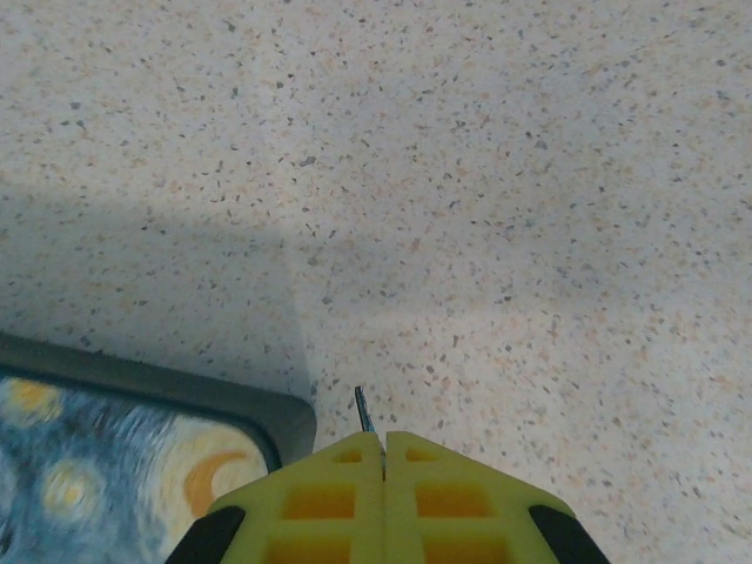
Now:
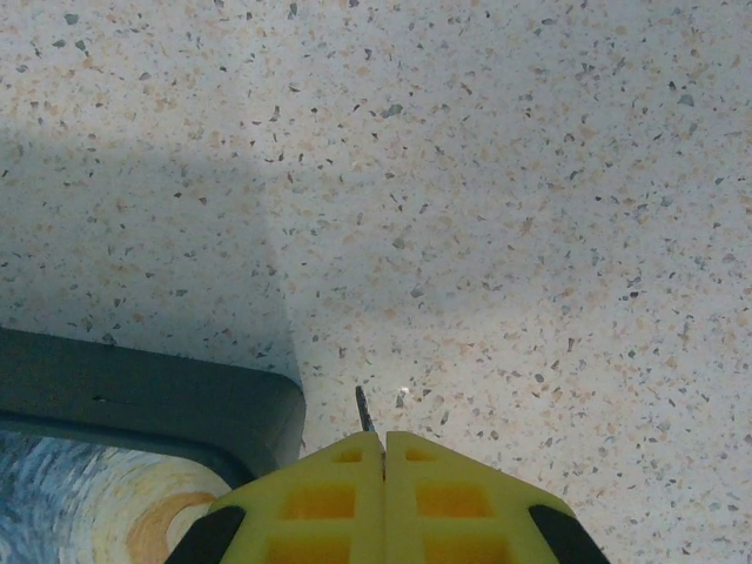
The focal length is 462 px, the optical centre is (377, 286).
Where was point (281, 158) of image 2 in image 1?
[223, 199]
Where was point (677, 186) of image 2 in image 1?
[538, 211]
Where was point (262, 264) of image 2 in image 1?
[206, 280]
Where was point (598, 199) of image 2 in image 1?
[473, 223]
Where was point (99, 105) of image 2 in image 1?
[90, 164]
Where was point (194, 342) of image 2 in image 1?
[151, 342]
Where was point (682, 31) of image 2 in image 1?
[533, 95]
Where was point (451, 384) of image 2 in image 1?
[356, 375]
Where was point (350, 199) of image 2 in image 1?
[275, 228]
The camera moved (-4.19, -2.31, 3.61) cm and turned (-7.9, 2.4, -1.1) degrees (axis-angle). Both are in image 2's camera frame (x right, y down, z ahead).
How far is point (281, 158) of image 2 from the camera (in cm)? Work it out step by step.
Same point in image 1: (223, 199)
Lens distortion: small
Corrected for the turn = (223, 199) rotated by (7.9, -2.4, 1.1) degrees = (197, 126)
Shift in x = 197 - 281 = -84 px
Pixels from centre = 197 - 377 = -180 px
Depth = (focal length * move right - pixels from centre * move ahead) / shift = (462 * (-4.19) - (-180) * 3.61) / (-84) = (-1935.78 - (-649.8)) / (-84) = -1285.98 / (-84) = 15.3 cm
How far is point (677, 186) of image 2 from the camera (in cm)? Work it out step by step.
Same point in image 1: (538, 211)
Lens distortion: small
Corrected for the turn = (538, 211) rotated by (7.9, -2.4, 1.1) degrees = (523, 148)
Shift in x = 523 - 677 = -154 px
Pixels from centre = 523 - 377 = 146 px
Depth = (focal length * move right - pixels from centre * move ahead) / shift = (462 * (-4.19) - 146 * 3.61) / (-154) = (-1935.78 - 527.06) / (-154) = -2462.84 / (-154) = 16.0 cm
